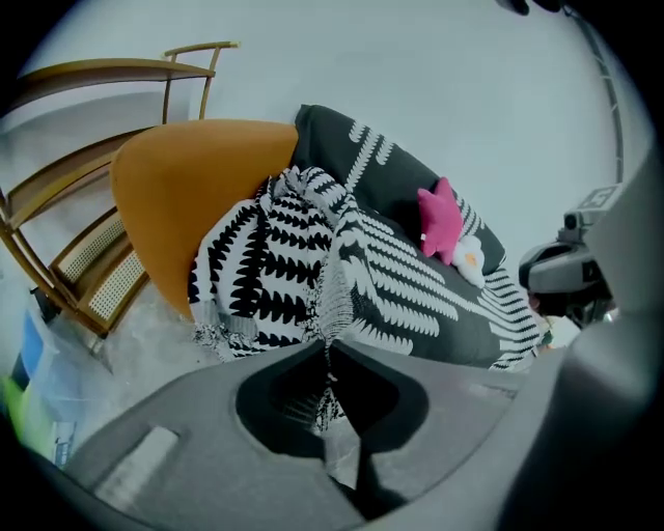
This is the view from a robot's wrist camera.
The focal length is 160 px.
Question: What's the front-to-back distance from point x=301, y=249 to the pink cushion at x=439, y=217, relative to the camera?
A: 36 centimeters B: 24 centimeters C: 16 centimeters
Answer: B

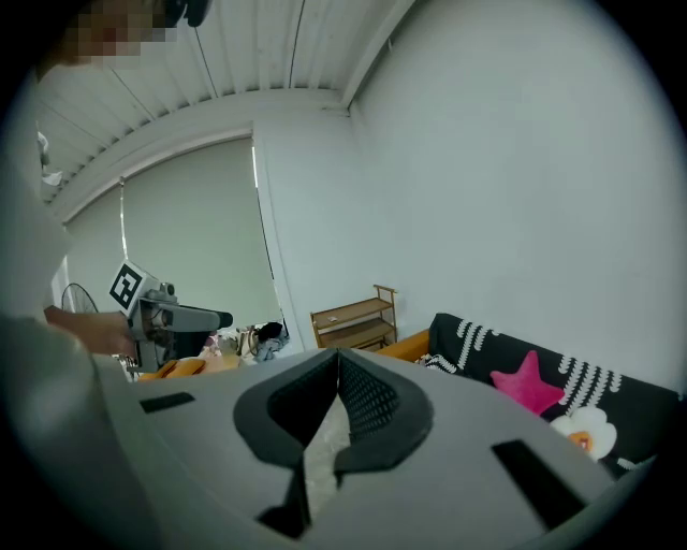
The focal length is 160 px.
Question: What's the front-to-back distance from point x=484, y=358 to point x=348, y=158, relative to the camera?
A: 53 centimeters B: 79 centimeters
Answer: B

